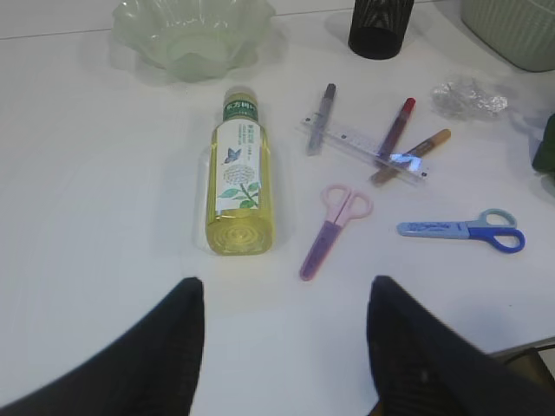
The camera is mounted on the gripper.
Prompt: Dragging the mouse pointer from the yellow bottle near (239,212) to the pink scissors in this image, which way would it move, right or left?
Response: Right.

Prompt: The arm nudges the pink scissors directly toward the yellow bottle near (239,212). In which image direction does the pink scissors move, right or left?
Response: Left.

